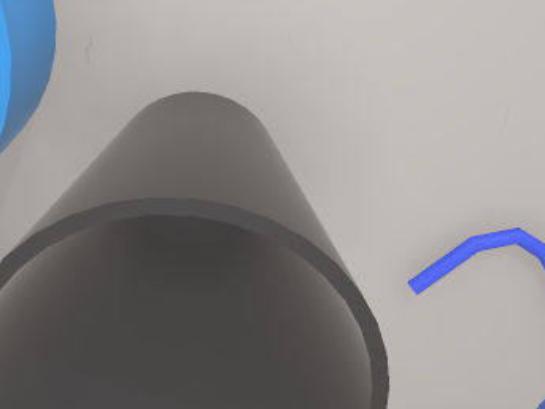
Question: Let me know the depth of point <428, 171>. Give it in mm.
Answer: 231 millimeters

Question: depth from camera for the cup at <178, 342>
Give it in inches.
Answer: 7.5 inches

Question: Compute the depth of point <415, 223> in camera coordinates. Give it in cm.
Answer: 23.8 centimeters

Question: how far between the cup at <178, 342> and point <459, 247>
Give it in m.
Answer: 0.102 meters

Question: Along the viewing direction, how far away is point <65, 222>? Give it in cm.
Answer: 11.1 centimeters

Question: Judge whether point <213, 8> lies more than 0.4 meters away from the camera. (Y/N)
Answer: N

